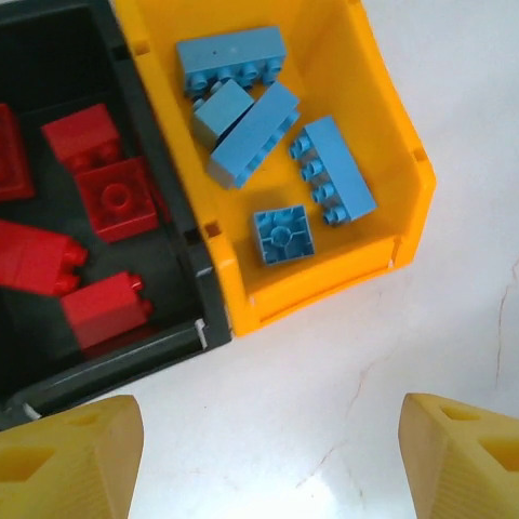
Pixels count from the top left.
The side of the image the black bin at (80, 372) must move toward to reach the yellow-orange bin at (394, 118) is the right.
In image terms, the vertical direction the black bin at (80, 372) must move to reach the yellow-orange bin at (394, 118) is up.
